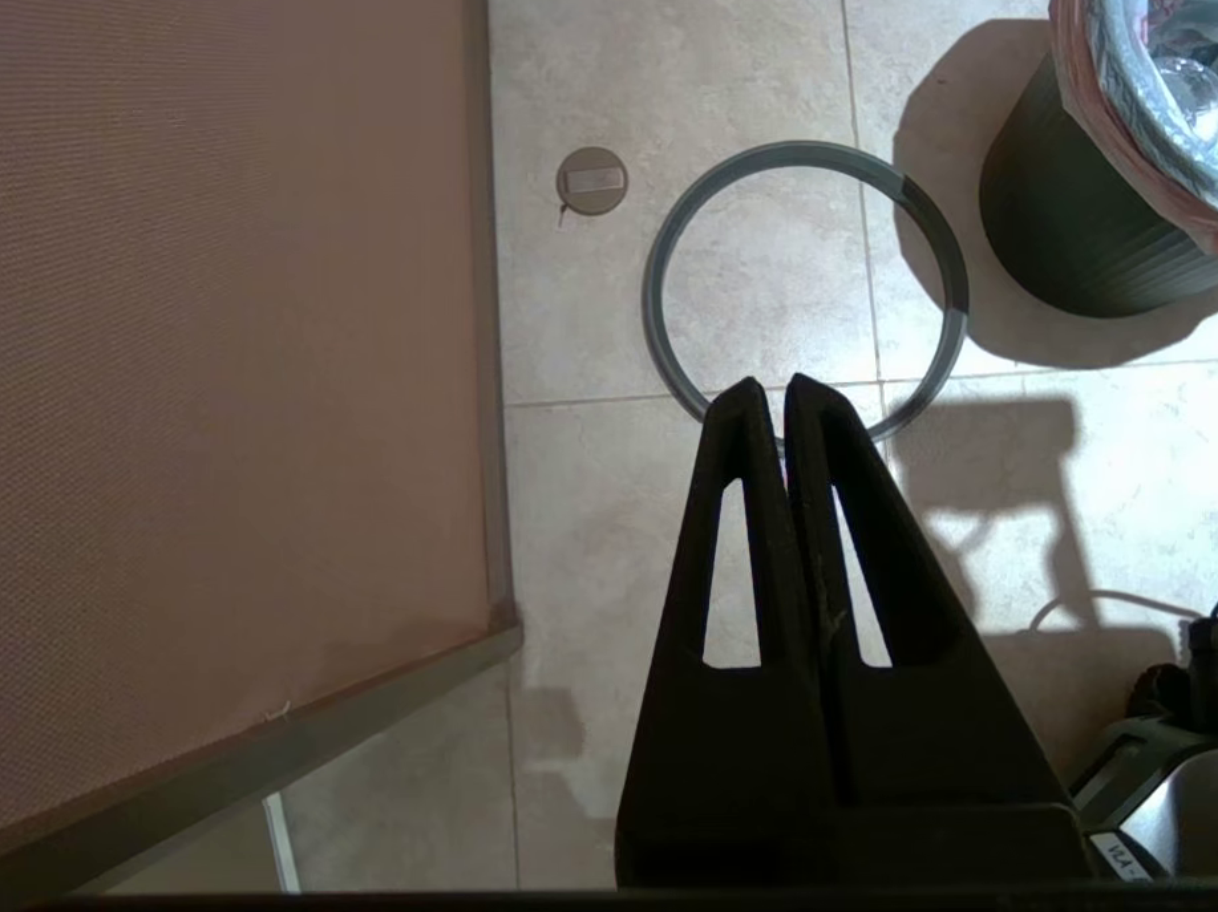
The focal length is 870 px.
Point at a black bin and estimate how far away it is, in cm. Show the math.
Location: (1085, 248)
Endpoints: (994, 139), (1183, 299)
Size in the image = √((1183 − 994)² + (299 − 139)²) = 248 px
Physical size ≈ 18.3 cm
Depth = focal length × physical size ÷ size in the image = 870 × 18.3 ÷ 248 = 64.2 cm
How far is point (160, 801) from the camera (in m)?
0.26
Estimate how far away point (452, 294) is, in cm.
57.1
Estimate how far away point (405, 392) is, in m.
0.48
